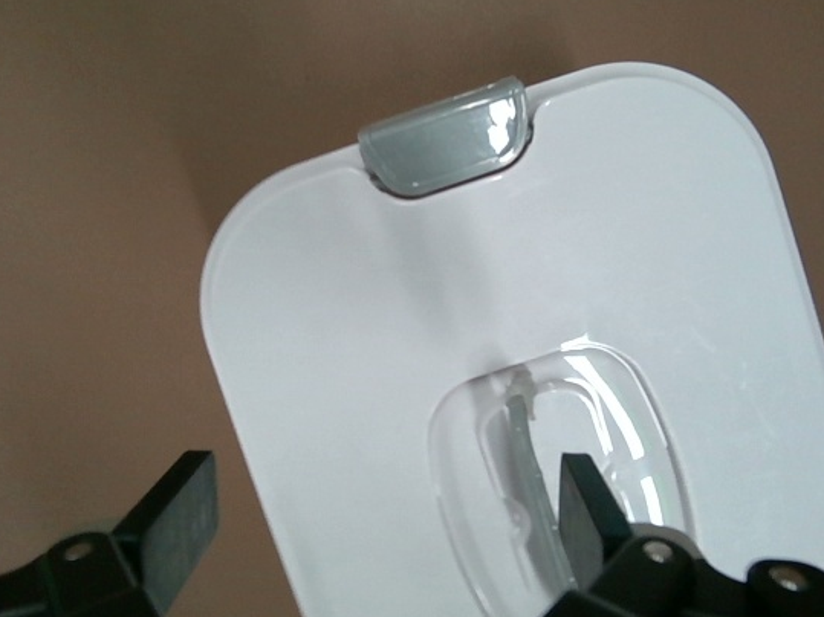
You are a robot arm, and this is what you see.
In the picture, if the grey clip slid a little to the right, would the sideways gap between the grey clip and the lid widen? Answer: No.
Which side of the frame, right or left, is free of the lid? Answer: Left.
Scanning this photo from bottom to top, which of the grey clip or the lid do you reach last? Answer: The grey clip.
